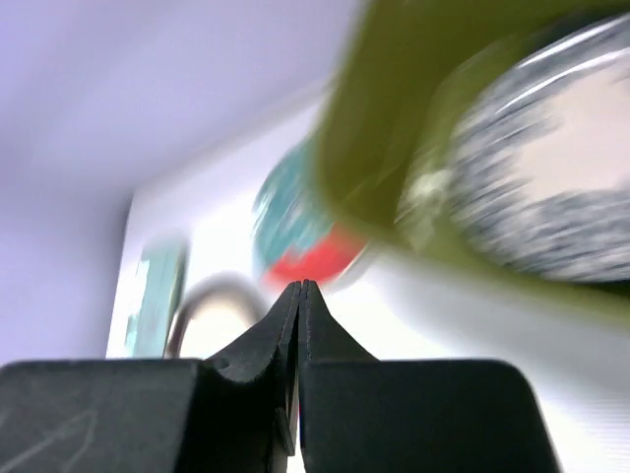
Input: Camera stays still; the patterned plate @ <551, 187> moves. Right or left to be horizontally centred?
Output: left
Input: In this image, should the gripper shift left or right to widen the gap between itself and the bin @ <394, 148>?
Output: left
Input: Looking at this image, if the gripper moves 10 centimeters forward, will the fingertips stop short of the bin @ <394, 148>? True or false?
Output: true
